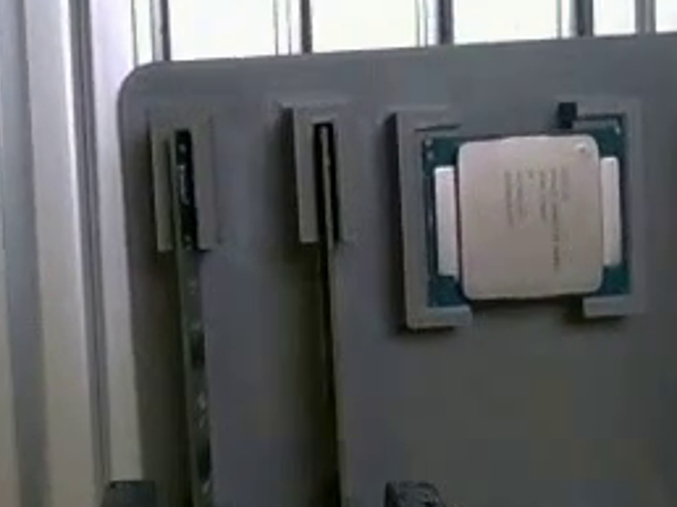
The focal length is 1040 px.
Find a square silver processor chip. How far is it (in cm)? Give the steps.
Pixel: (528, 190)
Opposite edges: (526, 136), (535, 296)
Size in the image = √((535 − 526)² + (296 − 136)²) = 160 px
True size ≈ 4.2 cm
Distance = focal length × true size / size in the image = 1040 × 4.2 / 160 = 27.3 cm
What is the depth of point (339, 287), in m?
0.286
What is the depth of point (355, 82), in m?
0.284
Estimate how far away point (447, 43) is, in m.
0.284
